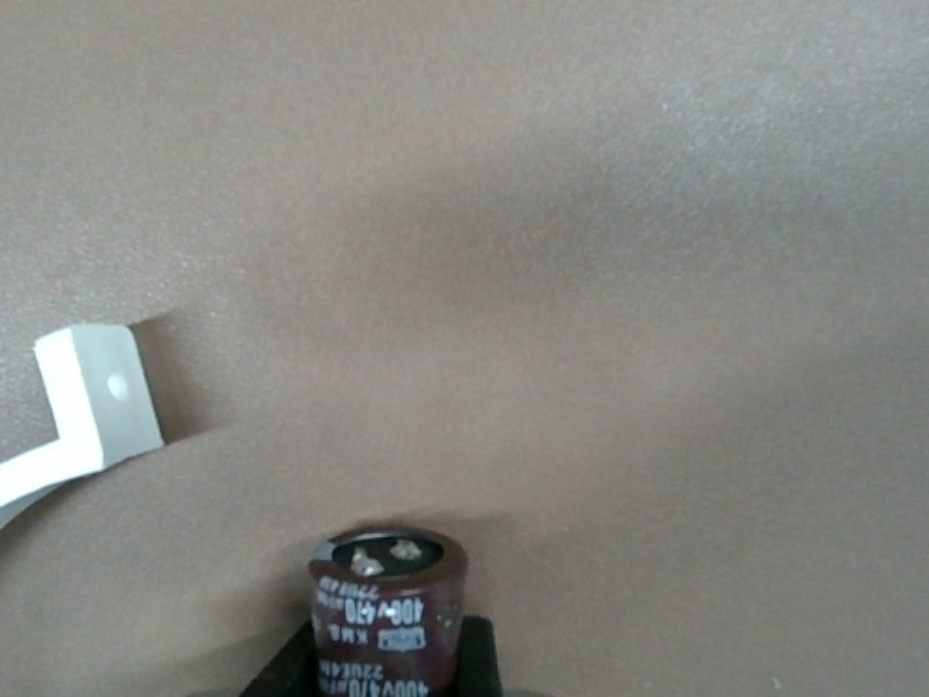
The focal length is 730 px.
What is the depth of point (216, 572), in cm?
15.4
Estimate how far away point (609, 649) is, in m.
0.159
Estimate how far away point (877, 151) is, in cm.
14.4
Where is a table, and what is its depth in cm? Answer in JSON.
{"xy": [618, 233], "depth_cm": 14.5}
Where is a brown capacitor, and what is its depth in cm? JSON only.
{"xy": [387, 673], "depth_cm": 12.6}
